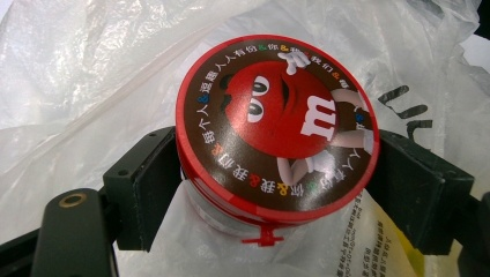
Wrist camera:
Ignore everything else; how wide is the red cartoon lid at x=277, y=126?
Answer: 0.059 m
